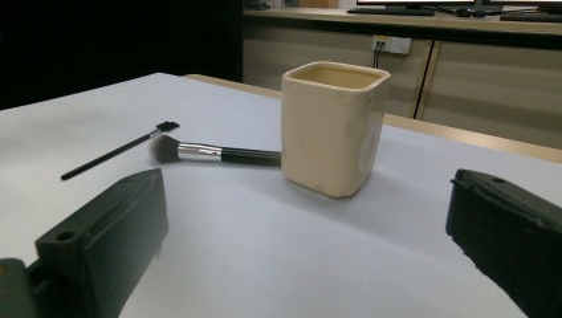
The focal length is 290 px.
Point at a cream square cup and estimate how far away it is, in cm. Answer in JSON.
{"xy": [334, 92], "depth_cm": 22.4}
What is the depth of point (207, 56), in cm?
149.2
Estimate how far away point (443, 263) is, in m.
0.212
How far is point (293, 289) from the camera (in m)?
0.194
